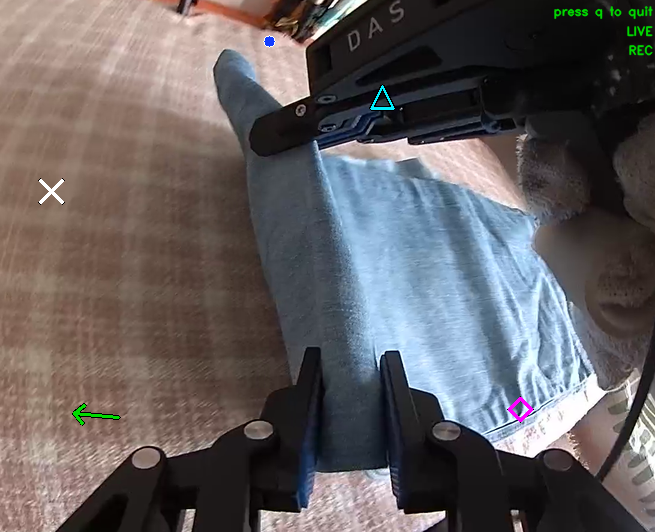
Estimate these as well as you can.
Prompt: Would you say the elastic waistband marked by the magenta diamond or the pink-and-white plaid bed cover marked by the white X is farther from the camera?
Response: elastic waistband

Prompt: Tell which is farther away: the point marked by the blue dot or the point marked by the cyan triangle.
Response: point marked by the blue dot

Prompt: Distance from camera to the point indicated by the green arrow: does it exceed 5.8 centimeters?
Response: yes

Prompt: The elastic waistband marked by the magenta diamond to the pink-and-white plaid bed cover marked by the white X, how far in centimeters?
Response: 37

